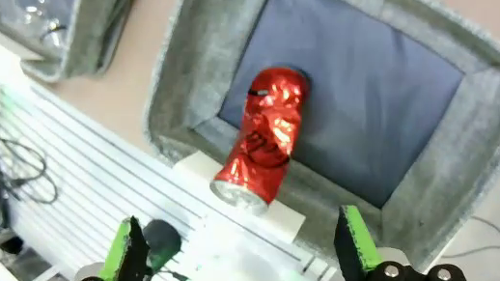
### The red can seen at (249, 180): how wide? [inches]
around 1.9 in

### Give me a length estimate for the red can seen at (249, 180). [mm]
around 131 mm

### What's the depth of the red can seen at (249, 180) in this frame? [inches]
around 11.7 in

